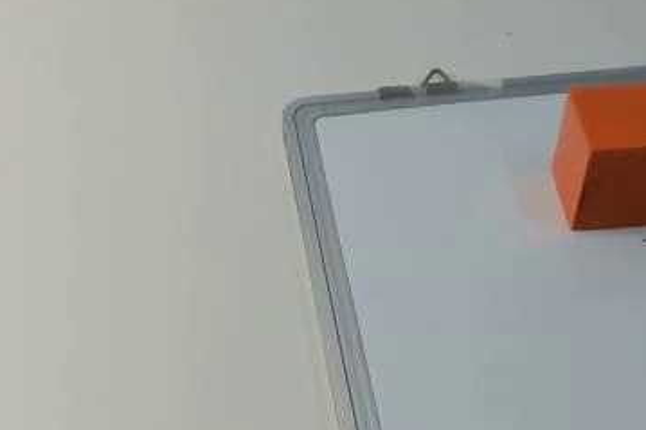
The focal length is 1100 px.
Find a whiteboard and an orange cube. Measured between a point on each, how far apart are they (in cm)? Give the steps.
Whiteboard: pixel (616, 411), depth ≈ 47.4 cm
Orange cube: pixel (625, 150), depth ≈ 50.8 cm
Gap across the image ≈ 11.9 cm
Depth gap = 50.8 - 47.4 = 3.4 cm
Total distance = √(gap across the image² + depth gap²) = √(11.9² + 3.4²) = 12.4 cm
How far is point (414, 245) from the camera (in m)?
0.55
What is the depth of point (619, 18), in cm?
68.9
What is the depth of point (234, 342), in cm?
51.0
